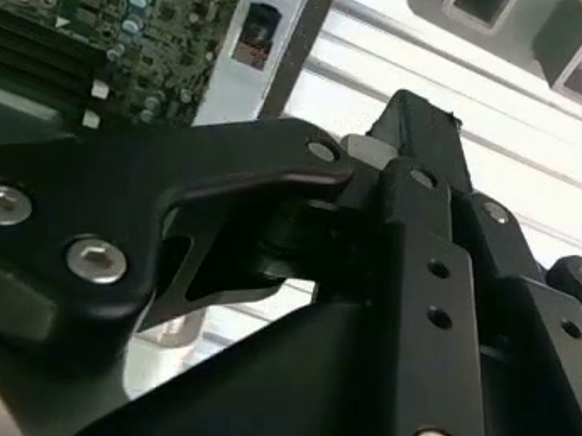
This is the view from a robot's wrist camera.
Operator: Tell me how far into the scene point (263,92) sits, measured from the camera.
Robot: 202 millimeters
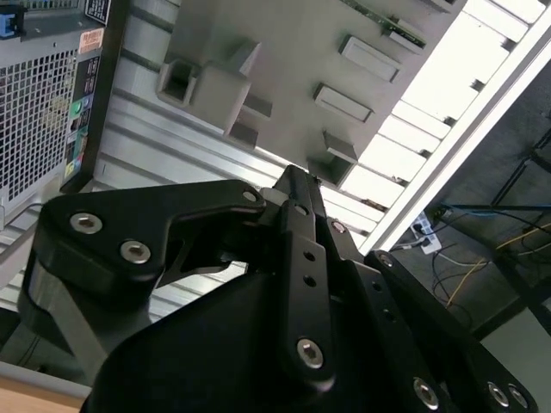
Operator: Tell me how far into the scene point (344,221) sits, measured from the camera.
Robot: 416 millimeters
